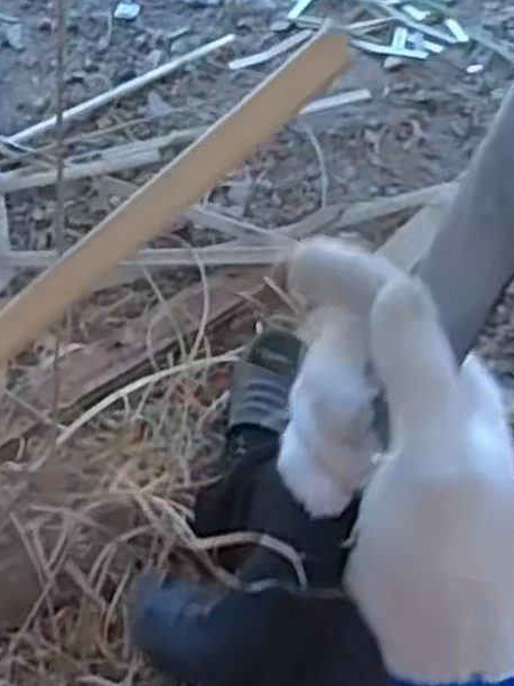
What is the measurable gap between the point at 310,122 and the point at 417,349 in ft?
3.448

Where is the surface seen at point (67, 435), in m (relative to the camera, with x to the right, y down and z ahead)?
(-0.219, 0.102, 1.027)

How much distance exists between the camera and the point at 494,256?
13.57 inches

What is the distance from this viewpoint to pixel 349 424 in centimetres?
36.0

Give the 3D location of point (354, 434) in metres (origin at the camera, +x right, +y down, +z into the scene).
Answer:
(0.035, 0.032, 0.360)

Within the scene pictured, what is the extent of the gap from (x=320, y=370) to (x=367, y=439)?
0.031 meters

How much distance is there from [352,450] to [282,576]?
0.060m

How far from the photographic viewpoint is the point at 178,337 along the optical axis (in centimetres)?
109.2

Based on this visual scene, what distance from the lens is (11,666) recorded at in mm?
936

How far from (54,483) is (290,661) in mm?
540

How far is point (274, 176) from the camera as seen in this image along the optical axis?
4.200 ft

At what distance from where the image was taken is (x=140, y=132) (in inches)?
50.02

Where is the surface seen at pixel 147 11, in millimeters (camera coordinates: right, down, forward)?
(-183, -559, 1412)

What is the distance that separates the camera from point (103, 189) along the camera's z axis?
120.1 cm

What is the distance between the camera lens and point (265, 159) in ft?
4.245

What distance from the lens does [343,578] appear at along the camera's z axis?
0.386m
